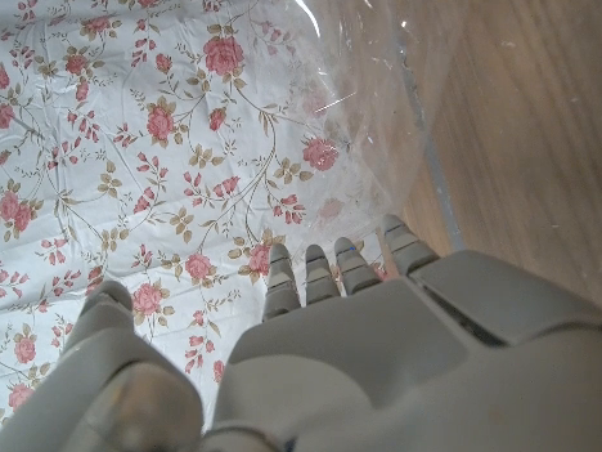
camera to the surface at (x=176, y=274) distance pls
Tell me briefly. Looking through the camera, the surface at (x=176, y=274) is about 21.1 inches away.
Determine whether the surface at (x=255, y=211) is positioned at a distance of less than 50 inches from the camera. yes
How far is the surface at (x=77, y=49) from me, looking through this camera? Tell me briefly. From where the picture was taken, the surface at (x=77, y=49) is about 23.6 inches away.
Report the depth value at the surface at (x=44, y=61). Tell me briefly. The surface at (x=44, y=61) lies at roughly 23.5 inches from the camera.
